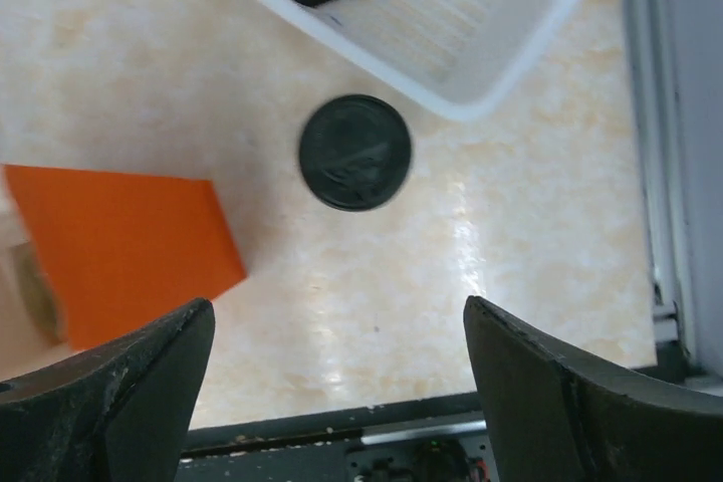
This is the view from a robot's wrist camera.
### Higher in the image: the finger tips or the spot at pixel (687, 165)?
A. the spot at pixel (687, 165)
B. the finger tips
A

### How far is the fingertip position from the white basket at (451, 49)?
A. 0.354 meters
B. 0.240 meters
A

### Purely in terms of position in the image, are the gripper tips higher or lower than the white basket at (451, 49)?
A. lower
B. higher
A

